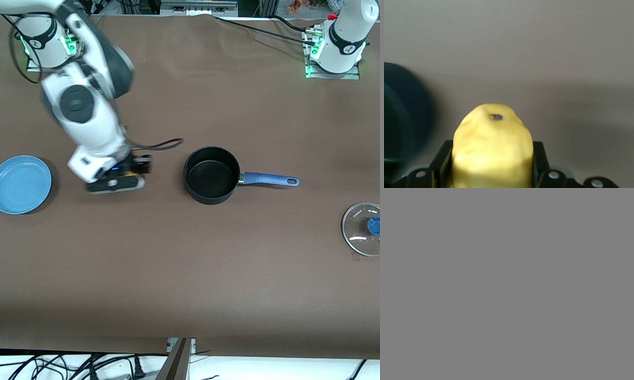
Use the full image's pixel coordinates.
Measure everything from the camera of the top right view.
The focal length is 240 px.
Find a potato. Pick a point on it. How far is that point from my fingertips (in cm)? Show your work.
Where the fingertips would meet: pixel (495, 154), depth ~ 16.4 cm
Potato: pixel (492, 162), depth ~ 12.6 cm
Ahead = object depth - fingertip depth = 12.6 - 16.4 = -3.8 cm
Right of the fingertips ~ 0.1 cm
Down from the fingertips ~ -0.9 cm
Straight-line distance = sqrt(ahead**2 + right**2 + down**2) = sqrt((-3.8)**2 + 0.1**2 + (-0.9)**2) = 3.9 cm
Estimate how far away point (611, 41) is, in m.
0.313
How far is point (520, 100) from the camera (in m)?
0.336
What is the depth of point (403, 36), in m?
0.345
